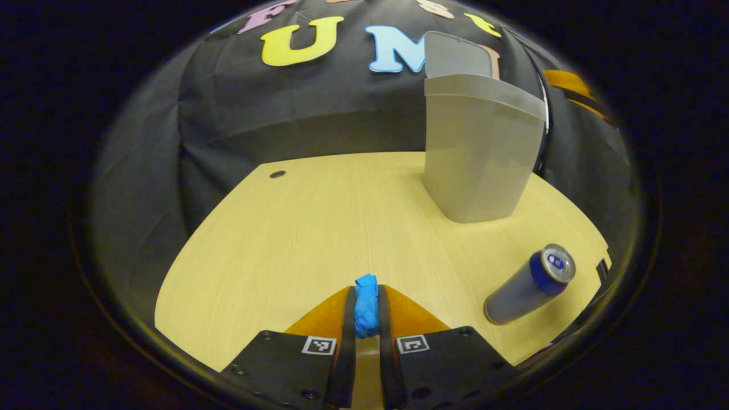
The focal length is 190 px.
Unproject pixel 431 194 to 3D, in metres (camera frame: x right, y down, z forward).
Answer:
(0.152, -0.040, 0.383)

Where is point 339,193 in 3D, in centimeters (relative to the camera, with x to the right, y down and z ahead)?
(-5.5, -4.4, 42.2)

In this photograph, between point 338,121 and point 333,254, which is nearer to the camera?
point 333,254

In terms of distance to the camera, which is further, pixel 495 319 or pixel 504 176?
pixel 504 176

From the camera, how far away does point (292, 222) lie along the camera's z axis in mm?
334

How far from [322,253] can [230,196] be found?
398mm

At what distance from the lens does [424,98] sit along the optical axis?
558 millimetres

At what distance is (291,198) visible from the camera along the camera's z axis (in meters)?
0.414

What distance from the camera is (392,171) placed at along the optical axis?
52.7cm

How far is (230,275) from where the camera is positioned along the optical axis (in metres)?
0.219

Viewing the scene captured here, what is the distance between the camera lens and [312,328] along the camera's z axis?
0.250 ft

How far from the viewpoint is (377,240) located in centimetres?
28.9

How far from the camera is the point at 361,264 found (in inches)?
9.78

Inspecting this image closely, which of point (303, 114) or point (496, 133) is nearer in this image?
point (496, 133)

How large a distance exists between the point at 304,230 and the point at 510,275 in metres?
0.362

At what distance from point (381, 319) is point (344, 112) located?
2.323ft

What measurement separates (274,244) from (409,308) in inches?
10.26

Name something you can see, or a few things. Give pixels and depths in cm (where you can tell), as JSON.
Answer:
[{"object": "blue crumpled paper", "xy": [367, 304], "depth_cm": 11.0}, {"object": "can", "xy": [527, 285]}, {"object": "bin", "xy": [478, 154], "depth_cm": 21.9}, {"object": "worktop", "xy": [319, 228], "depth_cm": 32.0}]
